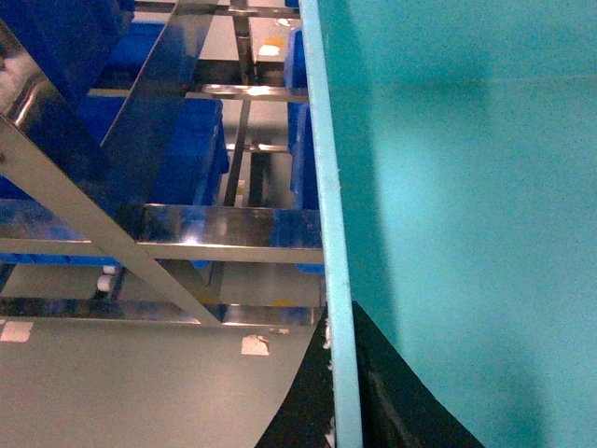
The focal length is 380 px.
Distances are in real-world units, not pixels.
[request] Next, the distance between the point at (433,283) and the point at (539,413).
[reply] 64 mm
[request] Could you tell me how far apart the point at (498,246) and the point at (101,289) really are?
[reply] 744 mm
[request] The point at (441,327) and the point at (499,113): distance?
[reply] 111 mm
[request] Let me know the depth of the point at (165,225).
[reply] 303 mm
